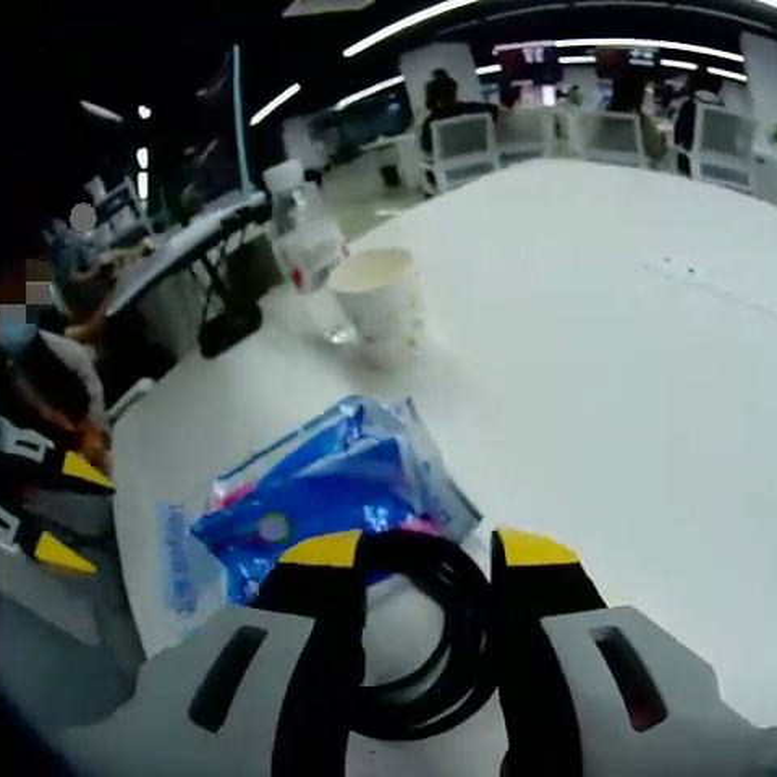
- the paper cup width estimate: 5.3 cm.
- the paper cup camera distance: 25.4 cm.
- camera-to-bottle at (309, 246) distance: 25.4 cm.
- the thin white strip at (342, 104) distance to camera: 318.2 cm.
